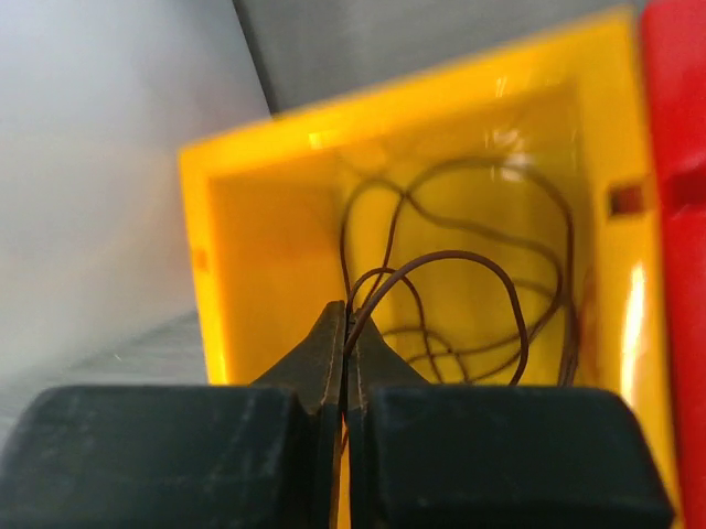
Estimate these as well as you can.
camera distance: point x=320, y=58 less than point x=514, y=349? No
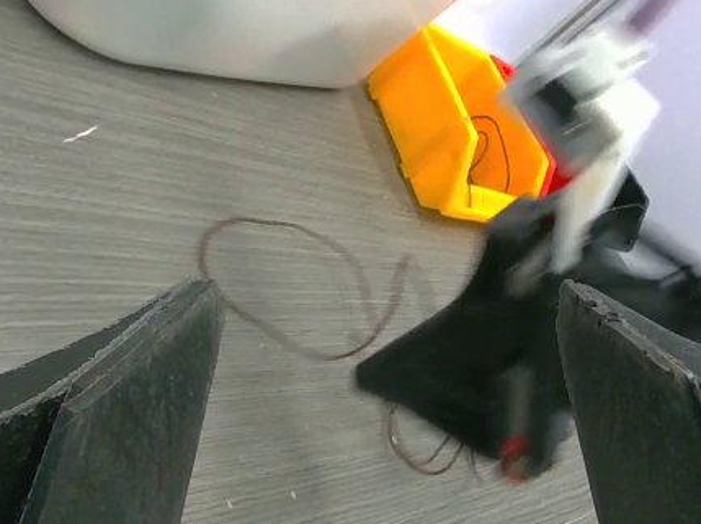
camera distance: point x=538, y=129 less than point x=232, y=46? Yes
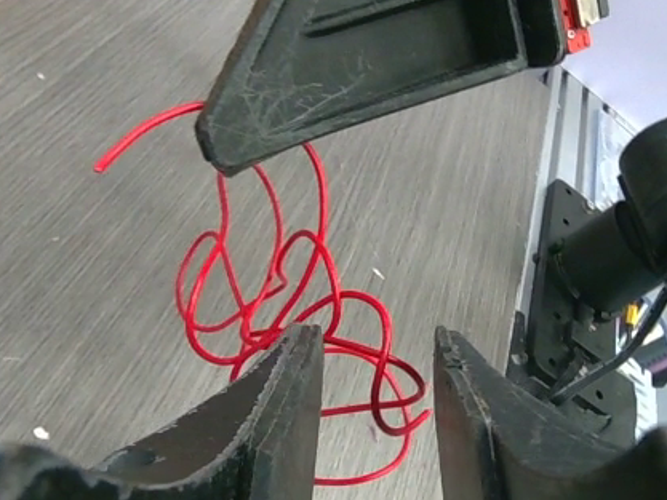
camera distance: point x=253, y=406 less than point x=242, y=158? Yes
